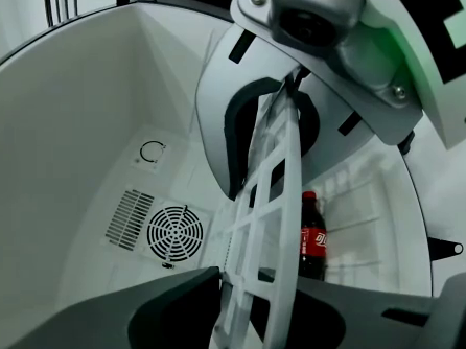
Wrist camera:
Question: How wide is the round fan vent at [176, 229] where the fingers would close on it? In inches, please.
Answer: 3.1 in.

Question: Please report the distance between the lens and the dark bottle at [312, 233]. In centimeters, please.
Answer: 23.8 cm.

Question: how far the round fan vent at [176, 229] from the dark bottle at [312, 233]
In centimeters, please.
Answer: 21.3 cm.

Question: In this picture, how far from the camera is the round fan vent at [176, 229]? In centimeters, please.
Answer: 21.6 cm.

